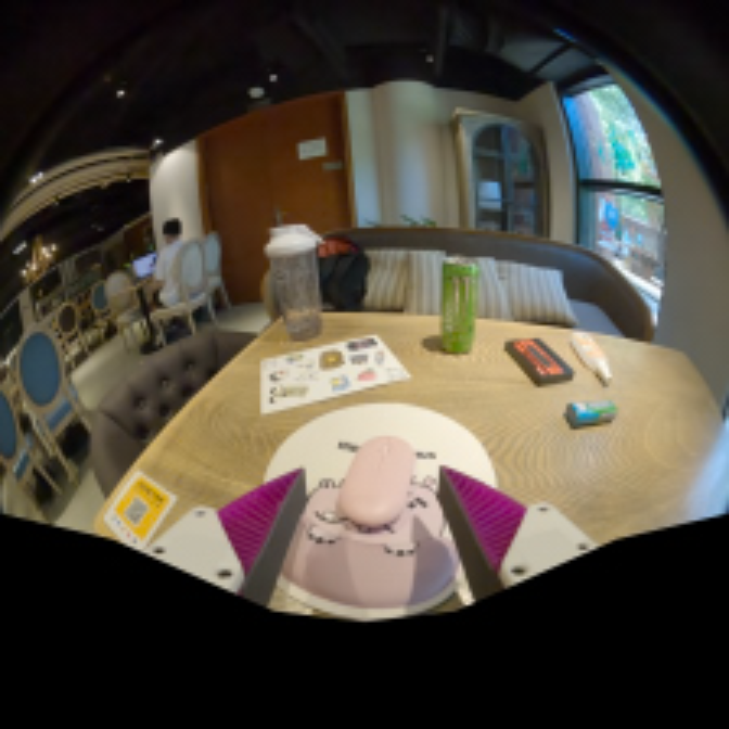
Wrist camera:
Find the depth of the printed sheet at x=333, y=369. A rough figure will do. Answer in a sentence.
Seen from the camera, the printed sheet at x=333, y=369 lies at a depth of 0.44 metres.

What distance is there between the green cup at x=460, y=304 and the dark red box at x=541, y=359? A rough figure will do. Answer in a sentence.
Going straight from the green cup at x=460, y=304 to the dark red box at x=541, y=359 covers 0.16 metres.

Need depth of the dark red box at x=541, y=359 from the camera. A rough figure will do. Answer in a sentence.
Measured from the camera, the dark red box at x=541, y=359 is 0.39 metres away.

